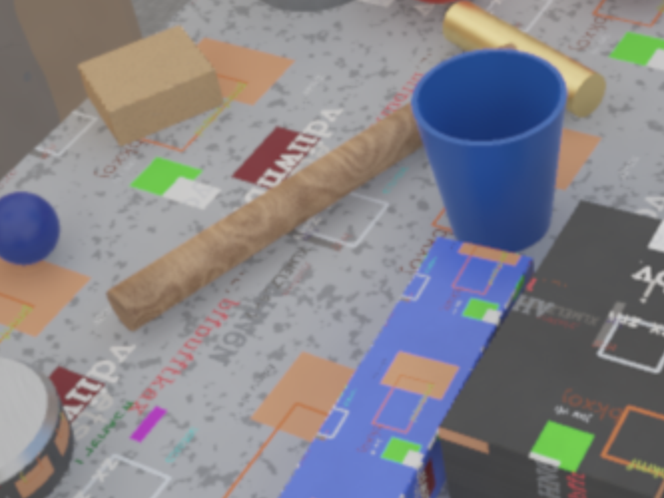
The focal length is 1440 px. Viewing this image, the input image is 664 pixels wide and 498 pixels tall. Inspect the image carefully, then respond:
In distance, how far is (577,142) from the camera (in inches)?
31.53

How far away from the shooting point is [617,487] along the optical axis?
552mm

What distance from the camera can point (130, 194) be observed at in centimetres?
82.8

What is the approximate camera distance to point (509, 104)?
74.9 centimetres

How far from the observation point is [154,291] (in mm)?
735

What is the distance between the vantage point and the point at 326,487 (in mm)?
609

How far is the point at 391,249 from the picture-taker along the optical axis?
2.496 ft
